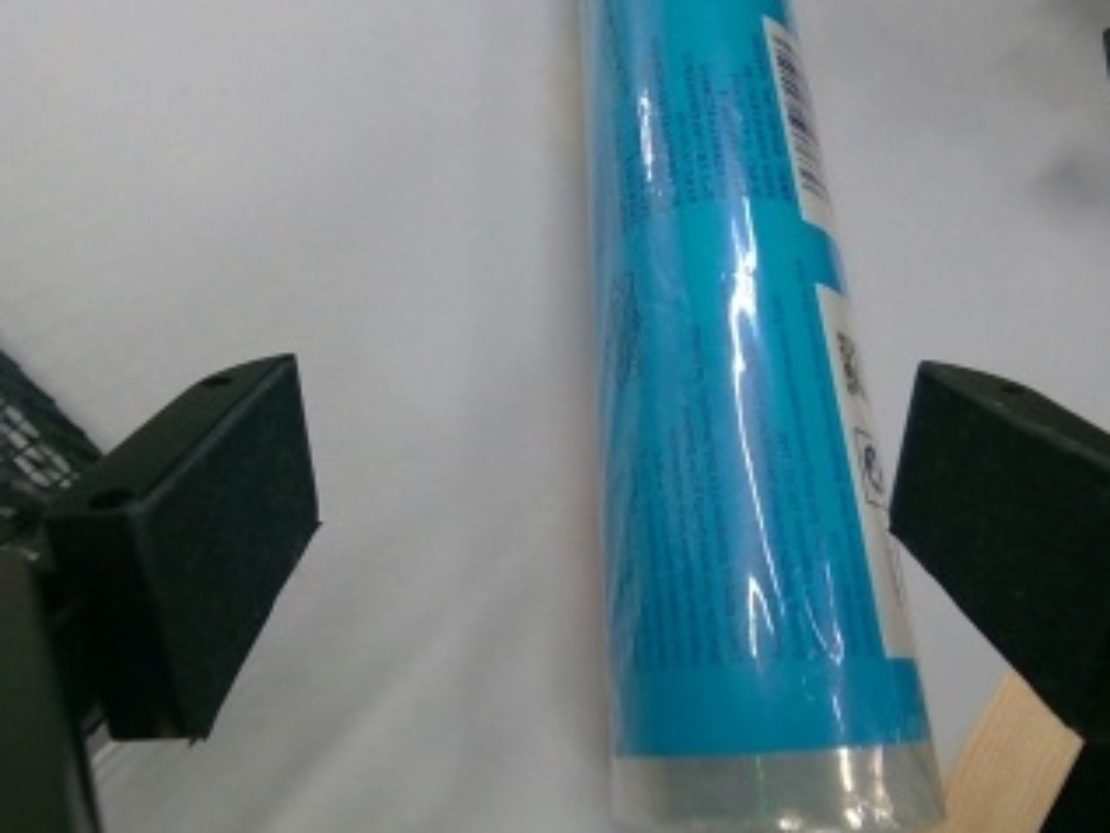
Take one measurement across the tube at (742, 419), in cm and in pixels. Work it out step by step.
Real span ≈ 5.4 cm
Edge pixels: (602, 424), (868, 415)
Span in the image = sqrt((868 - 602)^2 + (424 - 415)^2) = 266 px
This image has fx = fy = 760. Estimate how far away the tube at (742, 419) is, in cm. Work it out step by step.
Distance from the camera = focal length * real span / span in the image = 760 * 5.4 / 266 = 15.4 cm
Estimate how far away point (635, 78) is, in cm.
18.3
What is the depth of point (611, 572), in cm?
15.6
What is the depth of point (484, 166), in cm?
23.0
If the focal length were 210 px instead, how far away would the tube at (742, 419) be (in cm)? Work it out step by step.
Distance from the camera = focal length * real span / span in the image = 210 * 5.4 / 266 = 4.3 cm
